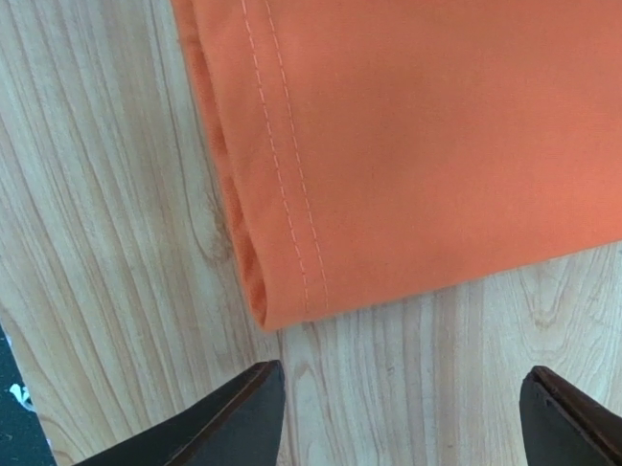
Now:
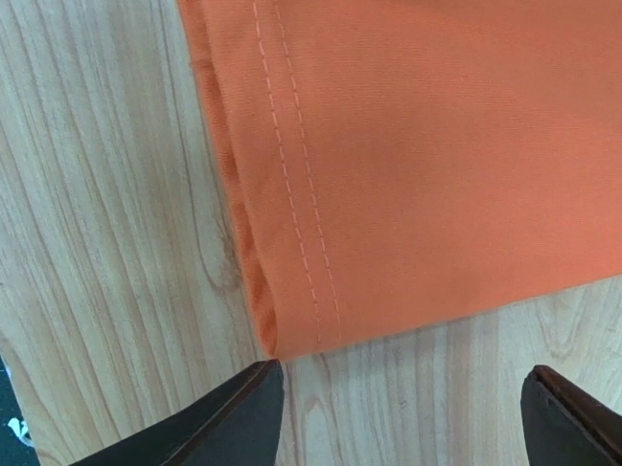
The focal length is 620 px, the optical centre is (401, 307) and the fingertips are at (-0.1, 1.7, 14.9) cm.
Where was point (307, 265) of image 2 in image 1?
[294, 237]
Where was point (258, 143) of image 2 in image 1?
[245, 119]
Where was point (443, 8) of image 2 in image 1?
out of view
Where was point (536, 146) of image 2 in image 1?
[519, 118]
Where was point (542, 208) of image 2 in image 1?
[526, 179]
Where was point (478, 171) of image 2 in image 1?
[462, 143]
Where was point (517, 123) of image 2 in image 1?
[500, 95]
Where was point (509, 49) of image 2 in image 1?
[492, 20]
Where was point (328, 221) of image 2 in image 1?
[315, 194]
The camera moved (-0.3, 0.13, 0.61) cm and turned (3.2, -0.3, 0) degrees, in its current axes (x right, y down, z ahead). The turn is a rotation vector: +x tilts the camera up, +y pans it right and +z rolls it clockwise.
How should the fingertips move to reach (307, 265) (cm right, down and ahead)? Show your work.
In image 1: (294, 237)
Lens distortion: small
Corrected for the turn = (294, 237) rotated by (-3.2, 0.3, 0) degrees = (298, 272)
Parallax in x = 298 − 307 = -9 px, too small to triangulate
Estimated depth ≈ 16.5 cm
Right of the camera = (x − centre x) × depth / focal length = (307 − 401) × 16.5 / 620 = -2.5 cm
Down from the camera = (y − centre y) × depth / focal length = (265 − 307) × 16.5 / 620 = -1.1 cm
Offset = (right, down, depth) − fingertips = (-2.5, -1.1, 16.5) − (-0.1, 1.7, 14.9) = (-2.4, -2.8, 1.6) cm
Between the fingers? no
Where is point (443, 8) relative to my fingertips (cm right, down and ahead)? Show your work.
In image 1: out of view, so can't triangulate
Estimated depth ≈ 15.4 cm
Right of the camera = (x − centre x) × depth / focal length = (443 − 401) × 15.4 / 620 = 1.0 cm
Down from the camera = (y − centre y) × depth / focal length = (8 − 307) × 15.4 / 620 = -7.4 cm
Offset = (right, down, depth) − fingertips = (1.0, -7.4, 15.4) − (-0.1, 1.7, 14.9) = (1.1, -9.1, 0.5) cm
Between the fingers? no
